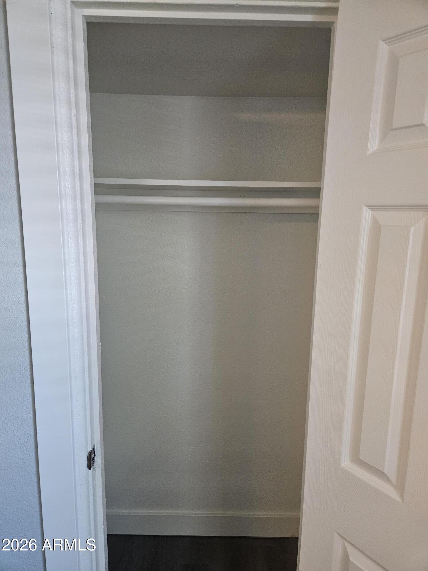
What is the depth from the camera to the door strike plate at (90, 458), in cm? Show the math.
Opposite edges: (94, 444), (91, 469)
Actual size parallel to the image plane ≈ 6.9 cm
Apparent size = √((94 - 91)² + (469 - 444)²) = 25 px
Focal length ≈ 380 px
Depth = focal length · actual size / apparent size = 380 · 6.9 / 25 = 104.9 cm
